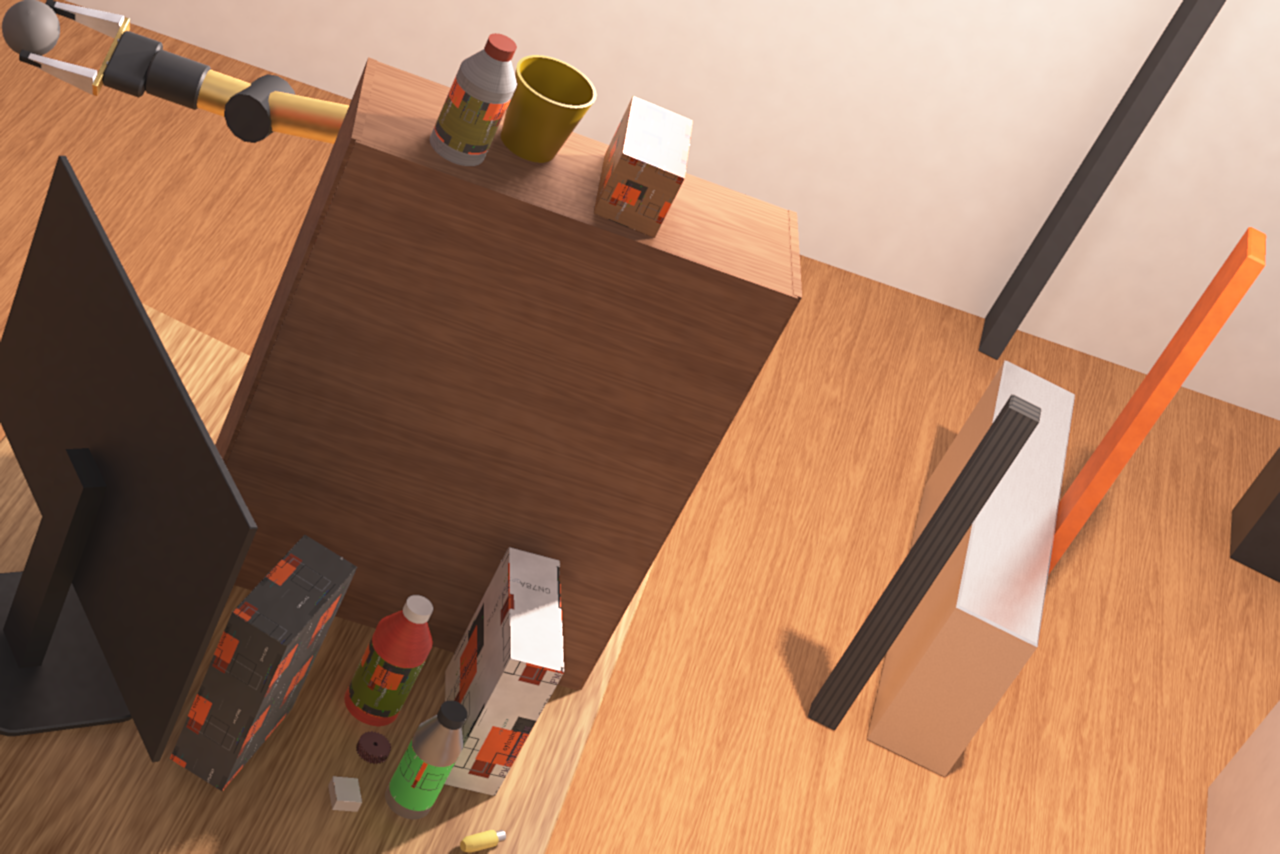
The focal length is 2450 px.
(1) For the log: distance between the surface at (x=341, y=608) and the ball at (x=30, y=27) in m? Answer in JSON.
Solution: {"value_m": 0.8}
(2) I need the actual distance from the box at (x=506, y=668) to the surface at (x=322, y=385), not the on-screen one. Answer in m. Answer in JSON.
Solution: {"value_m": 0.4}
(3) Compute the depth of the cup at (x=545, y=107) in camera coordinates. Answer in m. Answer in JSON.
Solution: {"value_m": 2.5}
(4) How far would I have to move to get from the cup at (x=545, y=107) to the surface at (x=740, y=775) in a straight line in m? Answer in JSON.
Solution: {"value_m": 1.9}
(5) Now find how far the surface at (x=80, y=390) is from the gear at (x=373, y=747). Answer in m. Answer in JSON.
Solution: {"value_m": 0.5}
